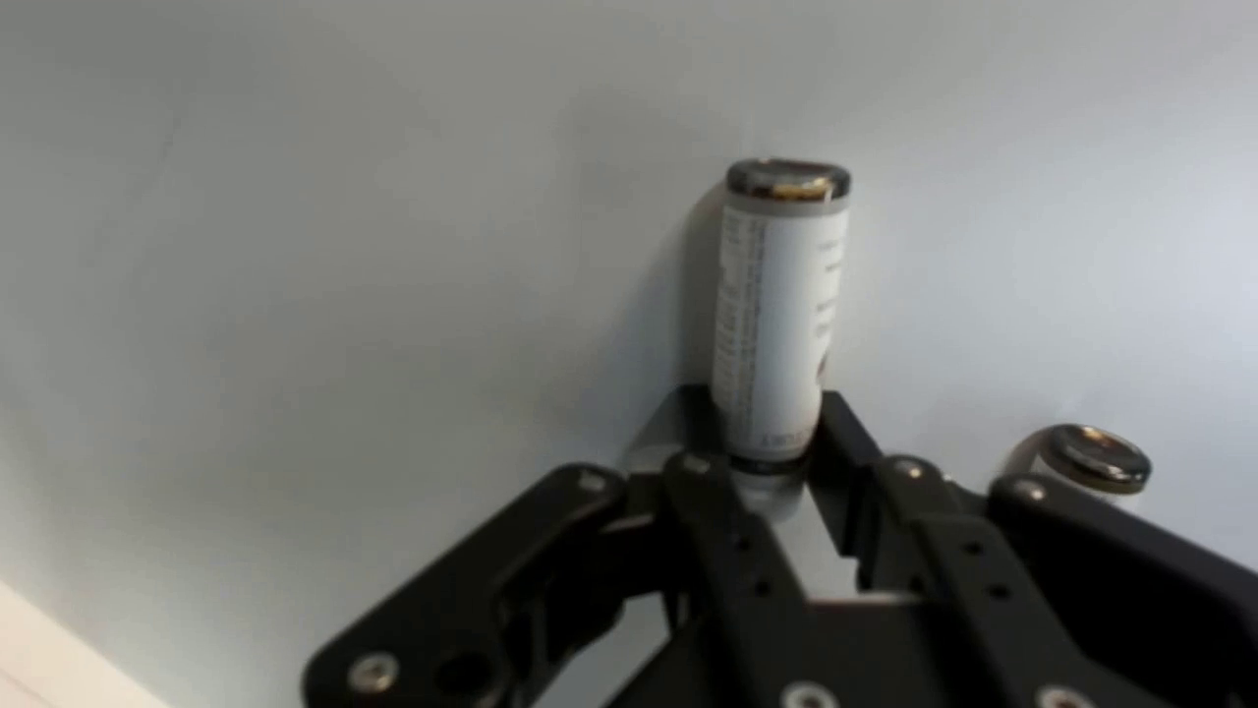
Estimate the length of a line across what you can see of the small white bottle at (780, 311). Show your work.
Physical size ≈ 2.4 cm
Opposite edges: (717, 306), (833, 316)
Size in the image = √((833 - 717)² + (316 - 306)²) = 116 px
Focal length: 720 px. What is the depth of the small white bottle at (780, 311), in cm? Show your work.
Depth = focal length × physical size / size in the image = 720 × 2.4 / 116 = 14.9 cm
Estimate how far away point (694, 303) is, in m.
0.16
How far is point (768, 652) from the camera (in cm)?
7.5
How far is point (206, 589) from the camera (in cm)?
18.2
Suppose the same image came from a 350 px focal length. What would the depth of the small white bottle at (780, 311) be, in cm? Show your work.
Depth = focal length × physical size / size in the image = 350 × 2.4 / 116 = 7.2 cm
